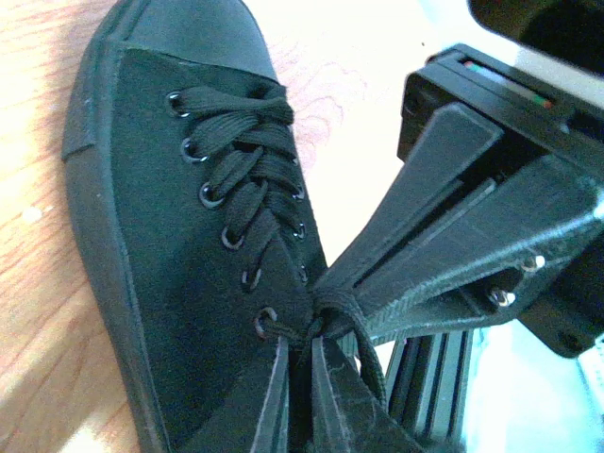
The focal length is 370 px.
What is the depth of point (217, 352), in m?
0.112
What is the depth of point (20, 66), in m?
0.128
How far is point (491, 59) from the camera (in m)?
0.120
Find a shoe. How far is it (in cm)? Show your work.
Pixel: (193, 222)
Edges: (79, 248), (308, 199)
Span in the image = √((308 - 79)² + (248 - 199)²) = 234 px
Physical span ≈ 7.9 cm
Depth = focal length · physical span / span in the image = 370 · 7.9 / 234 = 12.5 cm
